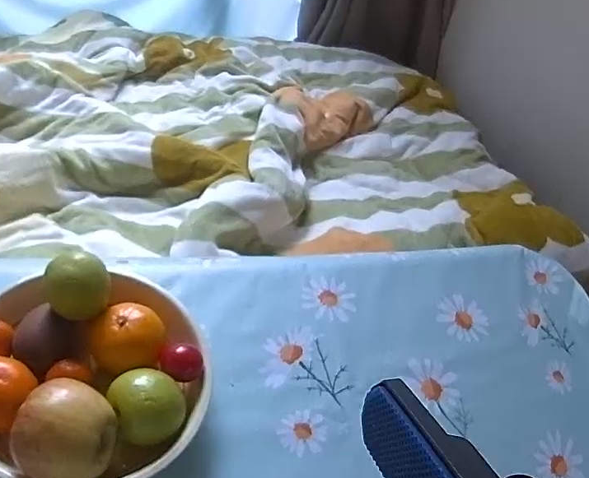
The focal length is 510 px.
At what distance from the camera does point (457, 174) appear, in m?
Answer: 0.992 metres
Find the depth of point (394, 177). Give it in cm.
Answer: 99.3 centimetres
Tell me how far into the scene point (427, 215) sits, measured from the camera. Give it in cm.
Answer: 85.0 centimetres
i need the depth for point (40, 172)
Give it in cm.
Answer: 74.0 centimetres
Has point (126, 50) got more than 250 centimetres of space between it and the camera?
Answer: no
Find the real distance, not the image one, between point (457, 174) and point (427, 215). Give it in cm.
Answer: 19.9 centimetres
